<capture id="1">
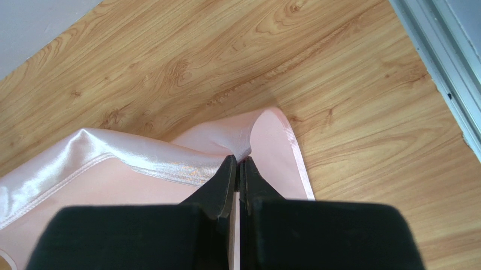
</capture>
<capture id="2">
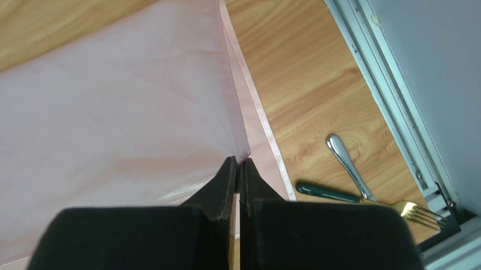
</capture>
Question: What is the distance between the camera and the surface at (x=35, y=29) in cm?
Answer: 25.1 cm

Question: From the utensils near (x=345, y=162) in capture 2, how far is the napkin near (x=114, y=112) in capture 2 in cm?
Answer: 27.6 cm

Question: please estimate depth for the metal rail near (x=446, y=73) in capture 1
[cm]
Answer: 25.5 cm

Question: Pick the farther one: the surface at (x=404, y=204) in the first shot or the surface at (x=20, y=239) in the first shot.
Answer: the surface at (x=20, y=239) in the first shot

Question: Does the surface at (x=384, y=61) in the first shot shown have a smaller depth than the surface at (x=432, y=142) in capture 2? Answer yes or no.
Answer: yes

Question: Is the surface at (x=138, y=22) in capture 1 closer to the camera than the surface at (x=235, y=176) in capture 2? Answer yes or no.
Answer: no

